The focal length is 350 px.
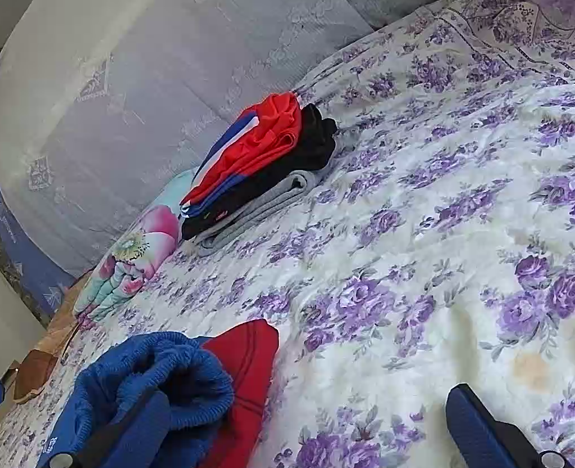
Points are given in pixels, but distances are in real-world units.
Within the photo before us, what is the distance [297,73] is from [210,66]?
247 mm

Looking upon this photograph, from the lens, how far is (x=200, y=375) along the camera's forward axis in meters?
0.142

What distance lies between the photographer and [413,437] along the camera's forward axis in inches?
3.91

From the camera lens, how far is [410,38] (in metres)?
0.588

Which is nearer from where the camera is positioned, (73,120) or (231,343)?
(231,343)

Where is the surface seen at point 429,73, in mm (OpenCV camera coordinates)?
(243, -296, 537)

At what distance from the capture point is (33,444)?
378 mm

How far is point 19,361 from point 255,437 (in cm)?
206.1

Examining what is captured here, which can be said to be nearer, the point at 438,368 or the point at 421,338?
the point at 438,368

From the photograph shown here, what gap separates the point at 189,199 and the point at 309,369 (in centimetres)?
42.5

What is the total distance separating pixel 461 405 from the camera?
85 millimetres

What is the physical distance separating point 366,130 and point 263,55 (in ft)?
1.271

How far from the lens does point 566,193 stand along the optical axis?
0.139 metres

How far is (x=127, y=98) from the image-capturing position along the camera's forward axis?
3.055ft

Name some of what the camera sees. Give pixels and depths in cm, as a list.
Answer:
- bed (532, 257): 12.6 cm
- blue pants (187, 457): 11.9 cm

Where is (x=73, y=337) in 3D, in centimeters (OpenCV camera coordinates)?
(-66.2, 28.3, 87.8)

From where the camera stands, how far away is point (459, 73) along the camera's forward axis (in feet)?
1.630

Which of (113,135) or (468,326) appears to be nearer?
(468,326)
